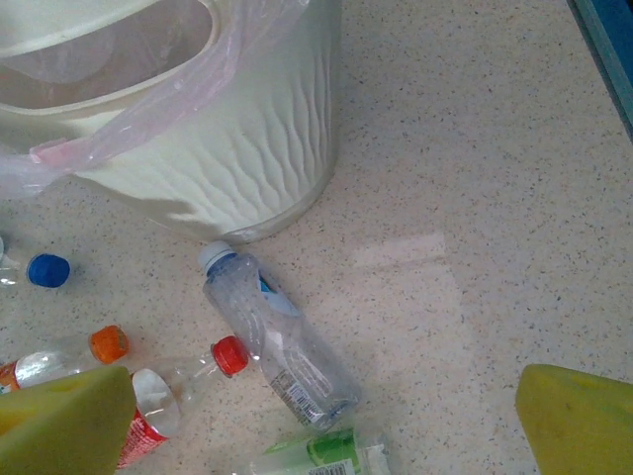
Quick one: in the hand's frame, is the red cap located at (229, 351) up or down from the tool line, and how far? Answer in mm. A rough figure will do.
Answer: The TCP, moving up or down in gripper coordinates to center on the red cap located at (229, 351), needs to go 145mm down.
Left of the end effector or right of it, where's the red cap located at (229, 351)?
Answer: To center on the red cap located at (229, 351), the arm must translate left.
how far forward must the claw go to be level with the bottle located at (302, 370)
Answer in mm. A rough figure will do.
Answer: Depth-wise, along the approach, the bottle located at (302, 370) lies in front of the fingers by 152mm.
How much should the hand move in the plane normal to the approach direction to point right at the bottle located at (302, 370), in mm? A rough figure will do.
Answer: The alignment correction needed for the bottle located at (302, 370) in the gripper's own frame is 14mm to the left and 146mm down.
